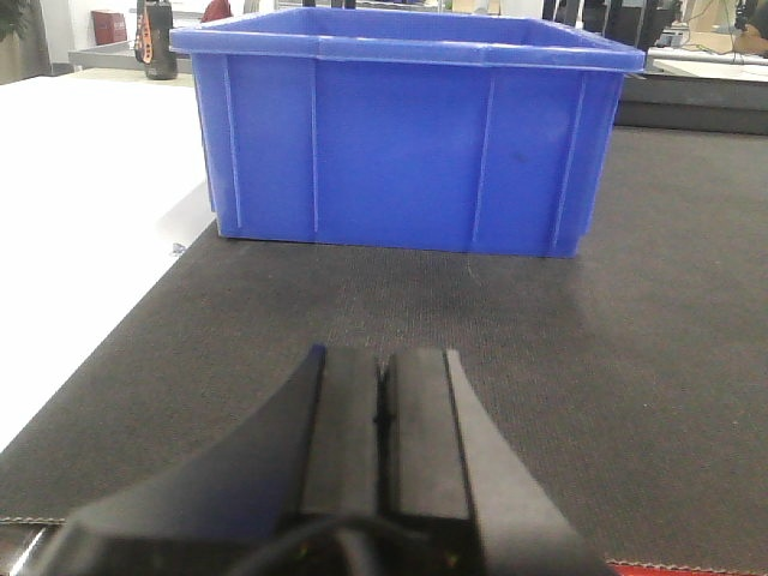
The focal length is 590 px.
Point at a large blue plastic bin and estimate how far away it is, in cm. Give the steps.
Pixel: (408, 144)
Endpoints: (199, 117), (609, 141)
Size in the image = √((609 − 199)² + (141 − 117)²) = 411 px
Real size ≈ 32.7 cm
Depth = focal length × real size / size in the image = 590 × 32.7 / 411 = 46.9 cm
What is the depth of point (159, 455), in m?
0.288
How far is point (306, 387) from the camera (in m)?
0.102
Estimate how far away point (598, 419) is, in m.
0.322
